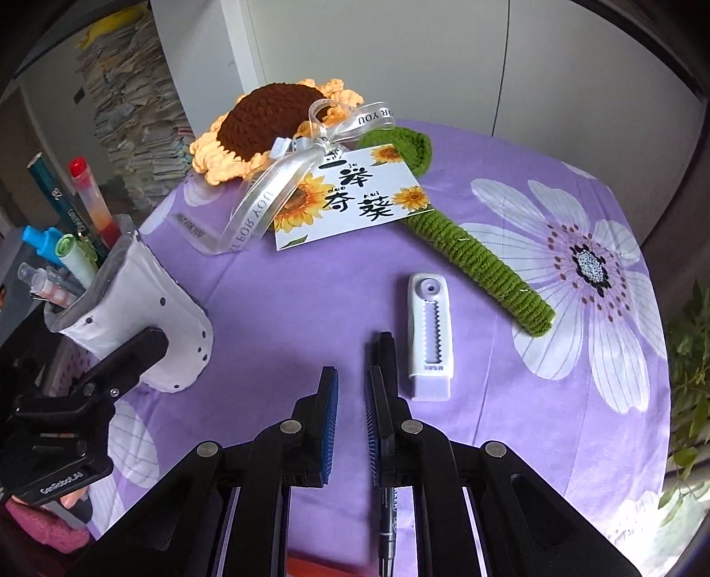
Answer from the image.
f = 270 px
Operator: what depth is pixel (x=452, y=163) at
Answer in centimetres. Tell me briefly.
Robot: Pixel (x=452, y=163) lies at roughly 25.0 centimeters from the camera.
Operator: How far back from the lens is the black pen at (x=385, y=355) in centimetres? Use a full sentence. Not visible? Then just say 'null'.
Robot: The distance between the lens and the black pen at (x=385, y=355) is 14.6 centimeters.
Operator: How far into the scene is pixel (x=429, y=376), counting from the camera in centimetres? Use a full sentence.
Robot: The distance from the camera to pixel (x=429, y=376) comes out to 13.2 centimeters.
